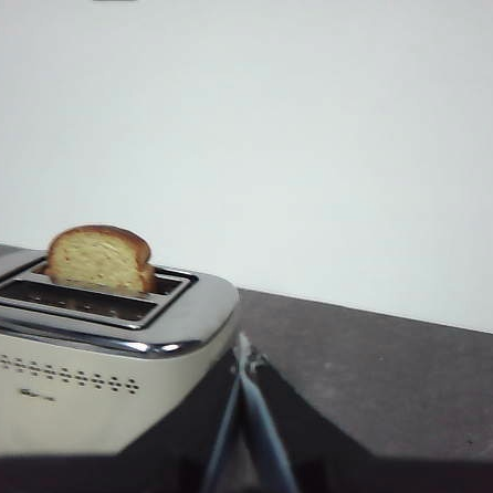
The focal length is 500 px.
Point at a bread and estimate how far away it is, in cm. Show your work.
Pixel: (103, 254)
Edges: (49, 250), (148, 261)
Apparent size = √((148 - 49)² + (261 - 250)²) = 100 px
Actual size ≈ 9.4 cm
Distance from the camera = focal length × actual size / apparent size = 500 × 9.4 / 100 = 47.0 cm
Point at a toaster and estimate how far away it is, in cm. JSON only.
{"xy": [69, 369], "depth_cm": 37.2}
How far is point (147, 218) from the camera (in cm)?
89.4
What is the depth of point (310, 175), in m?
0.785
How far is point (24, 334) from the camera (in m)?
0.375
